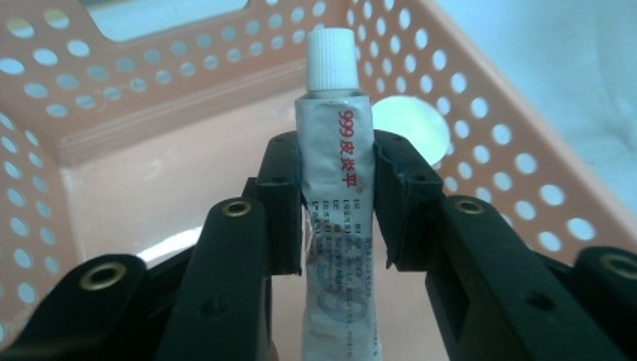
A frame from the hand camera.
(1) Of the point at 338,115 and the pink perforated basket at 150,98, which lies nearer to the camera? Reply in plain English.
Solution: Going with the point at 338,115.
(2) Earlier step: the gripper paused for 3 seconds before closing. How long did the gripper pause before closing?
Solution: 3 seconds
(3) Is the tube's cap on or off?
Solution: It's on.
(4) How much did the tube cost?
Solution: The photo can't show what the tube cost.
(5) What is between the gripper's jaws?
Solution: A white tube with red lettering is between the jaws.
(6) camera to the white ointment tube at 334,196 distance pls
A rough figure will do. Reply in plain English.
Solution: It's 4 in away.
(7) Need depth of the point at 41,44 from the camera. A rough figure will do. Reply in plain English.
Solution: I'd estimate 6 in.
